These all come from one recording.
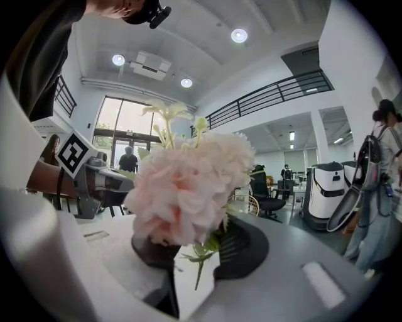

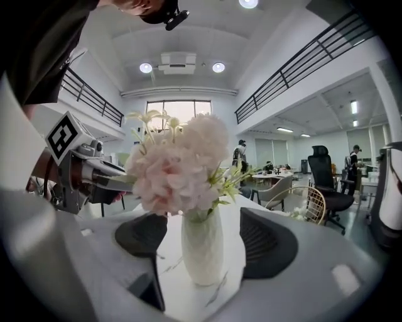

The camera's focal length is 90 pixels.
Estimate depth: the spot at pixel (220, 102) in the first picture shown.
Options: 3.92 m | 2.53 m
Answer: 3.92 m
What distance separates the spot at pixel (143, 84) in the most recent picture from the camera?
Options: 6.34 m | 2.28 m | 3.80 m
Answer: 3.80 m
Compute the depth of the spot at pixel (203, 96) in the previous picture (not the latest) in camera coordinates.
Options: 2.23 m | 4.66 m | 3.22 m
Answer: 4.66 m
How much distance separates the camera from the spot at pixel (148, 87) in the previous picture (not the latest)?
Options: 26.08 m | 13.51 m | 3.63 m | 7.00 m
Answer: 3.63 m
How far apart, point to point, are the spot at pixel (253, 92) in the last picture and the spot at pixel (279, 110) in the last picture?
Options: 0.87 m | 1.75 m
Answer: 1.75 m
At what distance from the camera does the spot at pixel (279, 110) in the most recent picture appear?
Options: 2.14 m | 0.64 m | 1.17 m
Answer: 2.14 m
